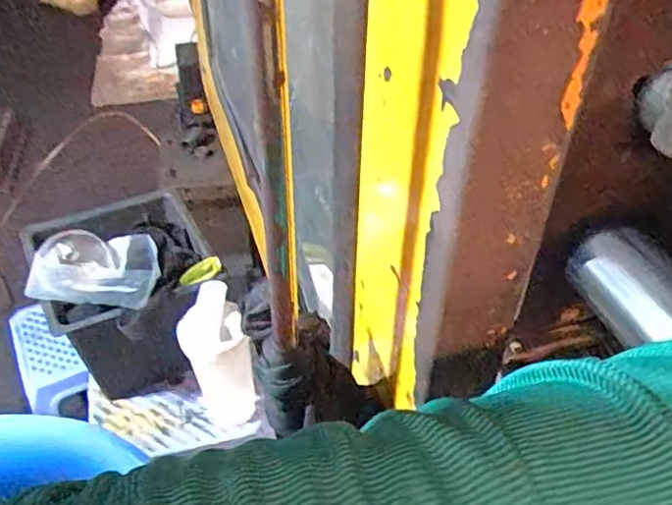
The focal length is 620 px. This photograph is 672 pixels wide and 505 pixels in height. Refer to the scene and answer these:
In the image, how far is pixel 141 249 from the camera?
0.883 m

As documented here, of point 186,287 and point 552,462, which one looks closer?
point 552,462

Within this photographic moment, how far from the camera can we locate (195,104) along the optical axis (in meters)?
1.442

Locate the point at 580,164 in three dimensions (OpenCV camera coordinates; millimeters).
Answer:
(171, -62, 435)

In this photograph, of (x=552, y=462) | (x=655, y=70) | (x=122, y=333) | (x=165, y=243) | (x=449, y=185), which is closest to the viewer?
(x=552, y=462)

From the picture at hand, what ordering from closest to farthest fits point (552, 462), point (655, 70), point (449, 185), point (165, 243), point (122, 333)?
point (552, 462), point (449, 185), point (655, 70), point (122, 333), point (165, 243)

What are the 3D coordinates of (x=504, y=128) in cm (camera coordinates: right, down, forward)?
(5.3, -3.9, 19.5)

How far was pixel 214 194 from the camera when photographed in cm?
128.5

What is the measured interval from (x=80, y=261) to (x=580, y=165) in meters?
0.667

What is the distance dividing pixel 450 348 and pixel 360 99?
0.115 m

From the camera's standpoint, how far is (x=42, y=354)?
4.246 feet

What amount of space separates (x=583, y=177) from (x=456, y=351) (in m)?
0.234

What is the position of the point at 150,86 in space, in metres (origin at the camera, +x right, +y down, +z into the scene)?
(-0.774, -0.690, 2.590)

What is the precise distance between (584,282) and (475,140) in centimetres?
34.6

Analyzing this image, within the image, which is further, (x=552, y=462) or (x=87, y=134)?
(x=87, y=134)

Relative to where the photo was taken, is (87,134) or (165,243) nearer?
(165,243)

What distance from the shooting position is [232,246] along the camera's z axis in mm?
1365

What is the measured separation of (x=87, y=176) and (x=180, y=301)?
5.881 feet

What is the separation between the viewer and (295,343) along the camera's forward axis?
30.3 cm

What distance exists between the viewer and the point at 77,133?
2.292 metres

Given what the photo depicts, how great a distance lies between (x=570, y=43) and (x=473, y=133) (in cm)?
3.7

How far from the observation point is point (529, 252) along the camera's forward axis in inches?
9.24

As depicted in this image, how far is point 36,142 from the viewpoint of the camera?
93.87 inches
